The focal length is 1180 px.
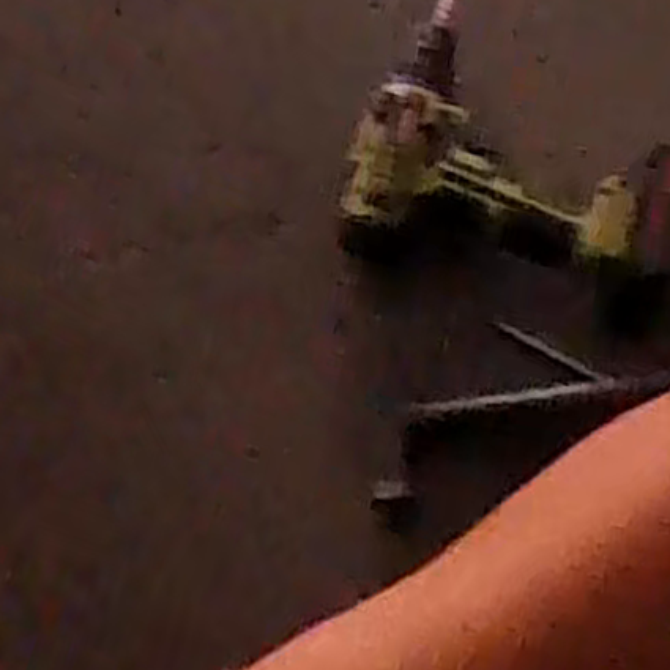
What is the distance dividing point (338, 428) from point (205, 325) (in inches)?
4.11

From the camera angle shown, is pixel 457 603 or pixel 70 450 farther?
pixel 70 450

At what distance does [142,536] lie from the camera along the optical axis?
2.470 feet

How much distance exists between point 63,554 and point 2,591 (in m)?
0.040

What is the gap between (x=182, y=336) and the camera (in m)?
0.749

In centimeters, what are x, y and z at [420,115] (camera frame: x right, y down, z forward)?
(5.4, -14.0, 74.6)

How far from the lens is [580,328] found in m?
0.725

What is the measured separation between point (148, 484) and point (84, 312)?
0.113 meters

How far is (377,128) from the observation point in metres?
0.741

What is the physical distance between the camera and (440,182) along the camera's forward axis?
0.731 meters

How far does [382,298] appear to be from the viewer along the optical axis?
743 mm

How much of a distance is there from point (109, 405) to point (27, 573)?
107mm

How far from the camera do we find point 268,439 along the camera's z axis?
0.752 meters

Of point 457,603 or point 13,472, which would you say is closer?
point 457,603

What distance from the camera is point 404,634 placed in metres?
0.297

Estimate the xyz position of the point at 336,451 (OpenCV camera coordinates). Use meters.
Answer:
(0.002, 0.072, 0.752)

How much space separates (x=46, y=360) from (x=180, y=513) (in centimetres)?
12.6

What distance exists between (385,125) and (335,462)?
0.701 feet

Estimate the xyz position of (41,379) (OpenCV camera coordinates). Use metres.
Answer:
(-0.181, 0.026, 0.754)

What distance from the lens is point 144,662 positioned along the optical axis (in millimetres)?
747

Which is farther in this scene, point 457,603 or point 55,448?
point 55,448
